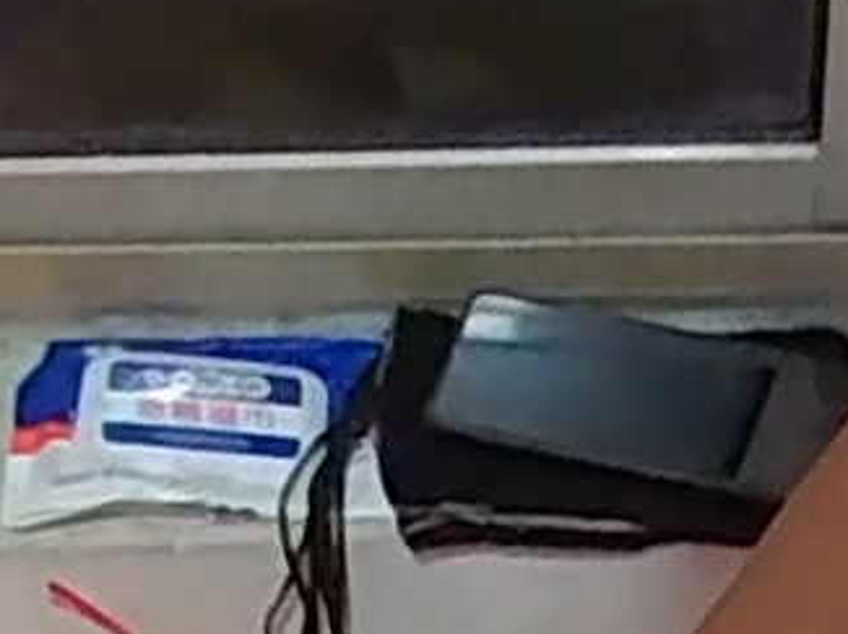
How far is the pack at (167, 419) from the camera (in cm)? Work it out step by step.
Edge pixels: (17, 387), (356, 380)
True span ≈ 14.0 cm
Span in the image = √((356 - 17)² + (387 - 380)²) = 339 px
Focal length ≈ 1860 px
Distance from the camera = focal length · true span / span in the image = 1860 · 14.0 / 339 = 76.8 cm
